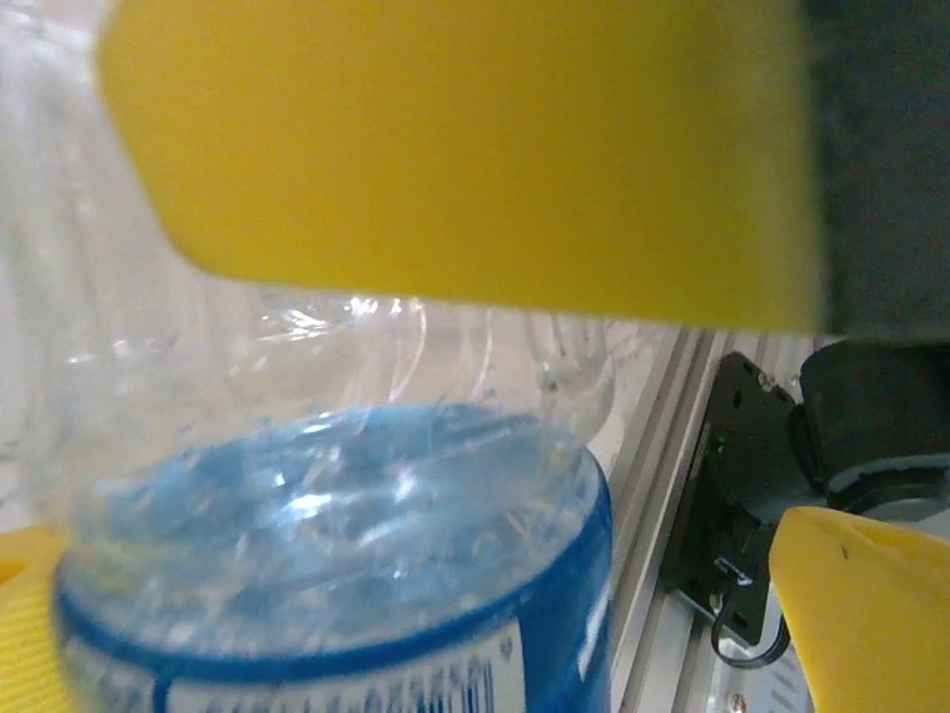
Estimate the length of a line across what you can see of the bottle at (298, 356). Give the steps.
Physical span: about 30.5 cm
Endpoints: (28, 356), (607, 356)
Apparent span = 607 - 28 = 579 px
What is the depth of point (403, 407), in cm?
29.9
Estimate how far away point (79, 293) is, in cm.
25.2
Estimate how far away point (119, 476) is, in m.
0.229
